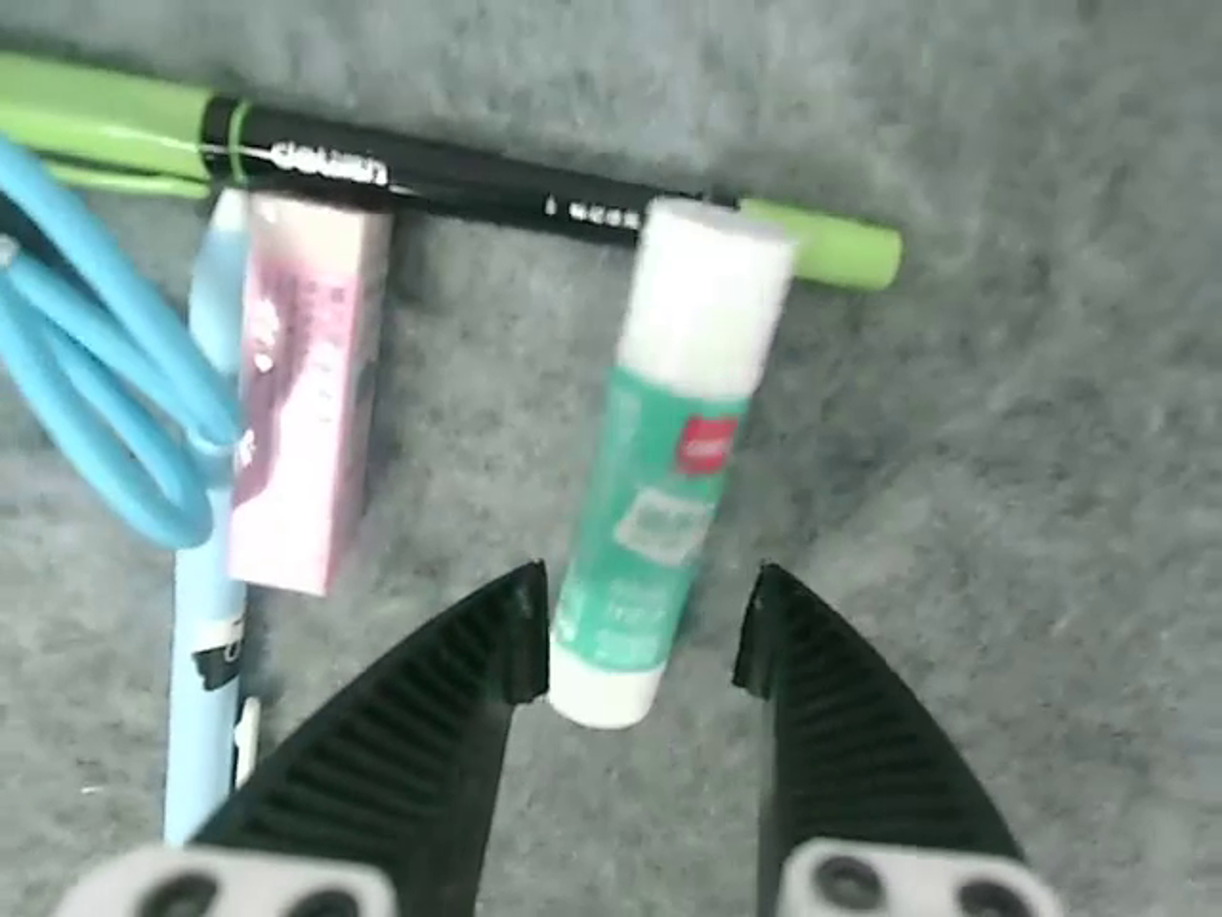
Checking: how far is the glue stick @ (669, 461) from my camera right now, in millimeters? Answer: Approximately 125mm.
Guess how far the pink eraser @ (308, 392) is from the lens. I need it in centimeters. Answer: Estimated at 13.8cm.
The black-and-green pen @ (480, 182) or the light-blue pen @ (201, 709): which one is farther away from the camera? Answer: My answer is the light-blue pen.
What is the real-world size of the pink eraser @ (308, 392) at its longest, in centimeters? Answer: around 6.5cm
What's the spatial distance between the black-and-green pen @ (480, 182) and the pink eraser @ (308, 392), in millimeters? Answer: approx 43mm
